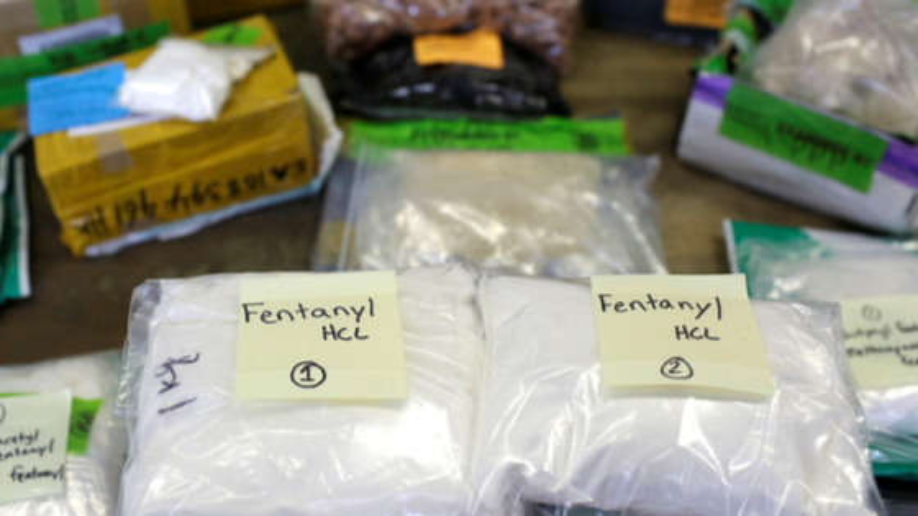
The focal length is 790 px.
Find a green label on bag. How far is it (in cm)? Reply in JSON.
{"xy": [499, 135], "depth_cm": 61.1}
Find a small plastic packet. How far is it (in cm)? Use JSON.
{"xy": [502, 213], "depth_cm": 55.0}
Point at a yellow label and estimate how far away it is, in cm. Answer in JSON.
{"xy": [679, 334], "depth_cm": 37.6}
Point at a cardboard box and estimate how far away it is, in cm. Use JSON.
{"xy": [181, 158], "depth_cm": 52.2}
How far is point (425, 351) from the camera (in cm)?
37.9
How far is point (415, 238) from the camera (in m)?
0.533
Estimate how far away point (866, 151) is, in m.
0.521
